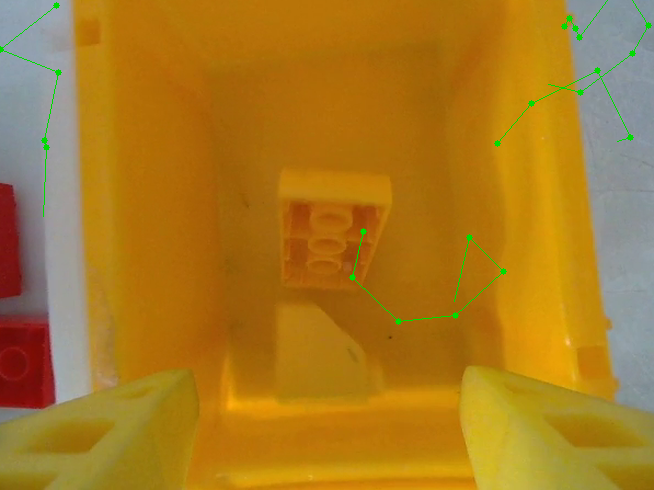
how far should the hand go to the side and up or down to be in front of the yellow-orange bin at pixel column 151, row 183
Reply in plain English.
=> You point straight at the yellow-orange bin at pixel column 151, row 183 after moving 5.1 cm left and 2.9 cm up.
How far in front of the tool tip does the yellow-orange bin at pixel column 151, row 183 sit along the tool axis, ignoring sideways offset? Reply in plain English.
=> Measured along the approach axis, the fingertips are short of the yellow-orange bin at pixel column 151, row 183 by 5.0 cm.
